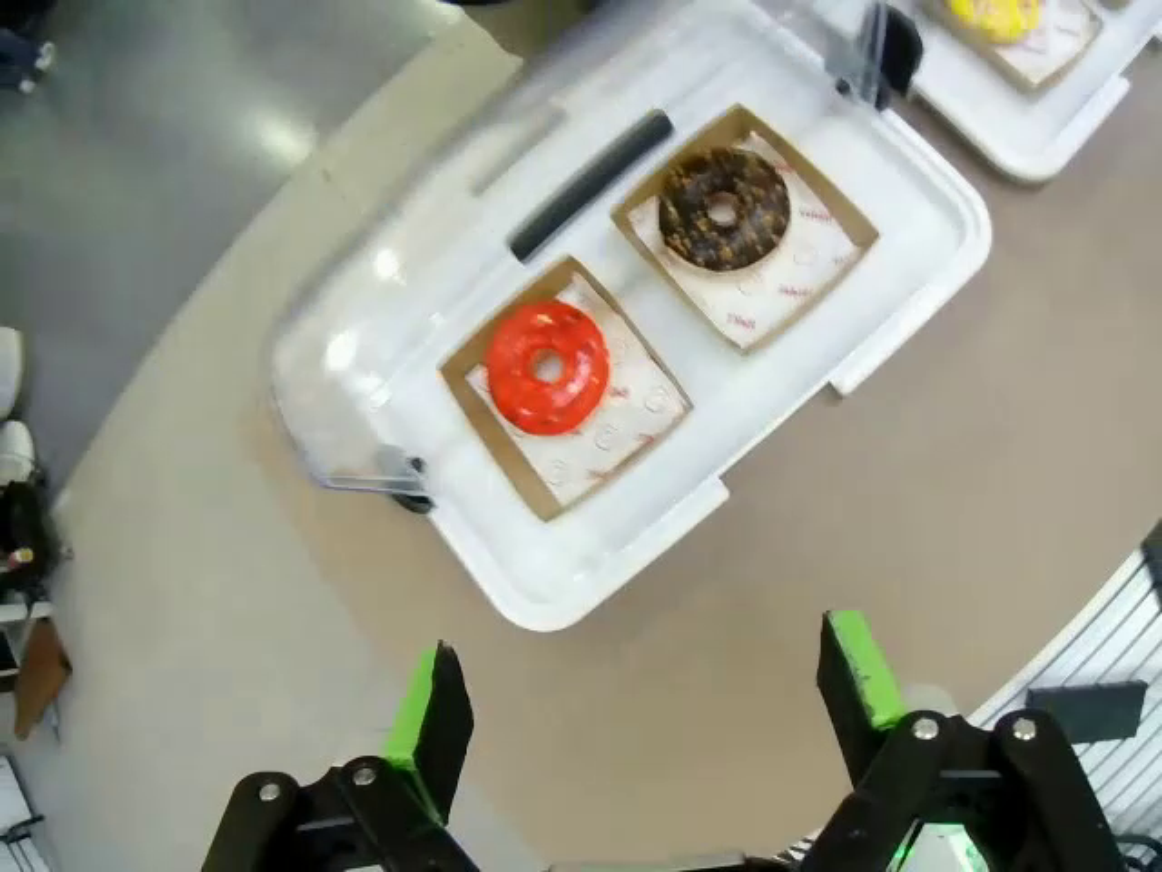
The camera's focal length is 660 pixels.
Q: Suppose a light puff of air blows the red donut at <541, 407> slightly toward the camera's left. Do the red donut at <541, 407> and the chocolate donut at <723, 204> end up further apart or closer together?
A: Further apart
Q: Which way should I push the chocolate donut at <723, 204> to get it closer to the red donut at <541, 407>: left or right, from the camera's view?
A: Left
